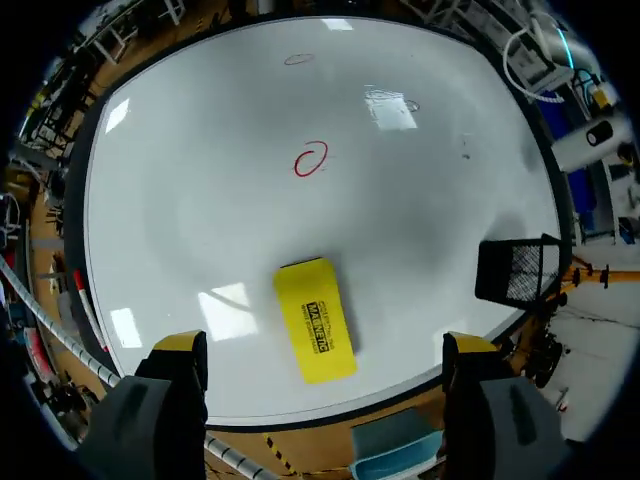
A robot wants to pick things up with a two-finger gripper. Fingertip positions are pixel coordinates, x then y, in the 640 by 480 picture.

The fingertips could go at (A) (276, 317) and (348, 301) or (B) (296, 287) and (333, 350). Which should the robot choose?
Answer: A

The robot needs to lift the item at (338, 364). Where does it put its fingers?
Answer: [[278, 329], [352, 310]]

